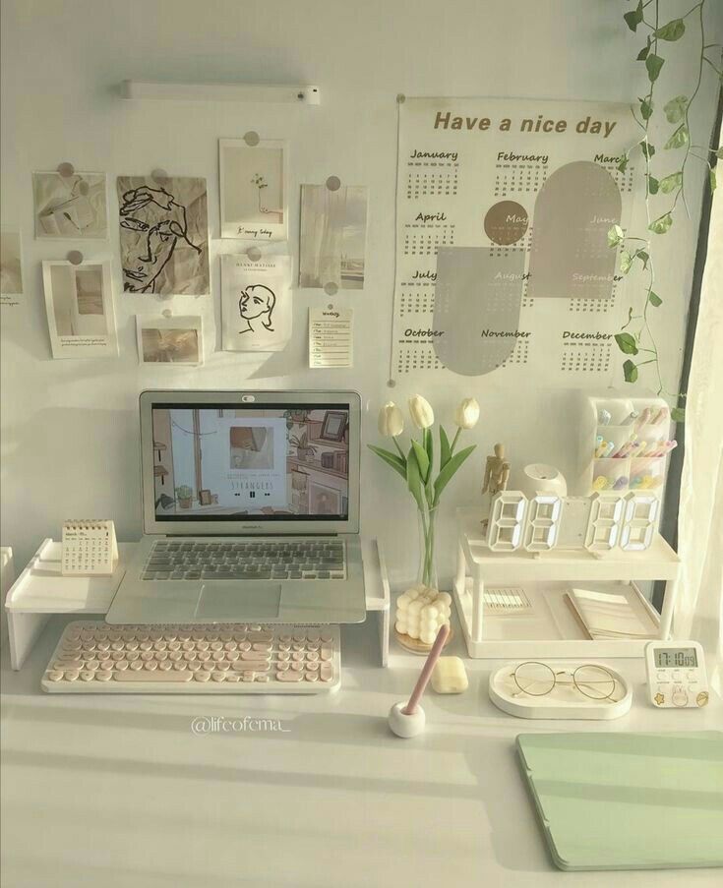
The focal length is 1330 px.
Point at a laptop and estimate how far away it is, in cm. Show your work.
Position in the image: (246, 510)
Opposite edges: (175, 622), (323, 392)
Apparent span = √((323 - 175)² + (622 - 392)²) = 274 px
Physical span ≈ 37.1 cm
Depth = focal length × physical span / apparent span = 1330 × 37.1 / 274 = 180.1 cm
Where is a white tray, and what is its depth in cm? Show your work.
Position in the image: (558, 696)
Opposite edges: (489, 690), (632, 700)
Apparent span = √((632 - 489)² + (700 - 690)²) = 143 px
Physical span ≈ 17.8 cm
Depth = focal length × physical span / apparent span = 1330 × 17.8 / 143 = 165.6 cm
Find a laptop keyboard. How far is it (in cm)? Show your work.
Position in the image: (247, 560)
Opposite edges: (147, 562), (345, 558)
Apparent span = √((345 - 147)² + (562 - 558)²) = 198 px
Physical span ≈ 26.8 cm
Depth = focal length × physical span / apparent span = 1330 × 26.8 / 198 = 180.0 cm
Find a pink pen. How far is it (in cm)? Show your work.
Position in the image: (412, 709)
Opposite edges: (399, 736), (447, 623)
Apparent span = √((447 - 399)² + (736 - 623)²) = 123 px
Physical span ≈ 14.8 cm
Depth = focal length × physical span / apparent span = 1330 × 14.8 / 123 = 160.0 cm
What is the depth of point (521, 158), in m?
1.754
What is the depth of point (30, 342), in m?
1.811
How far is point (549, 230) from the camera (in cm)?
178.4
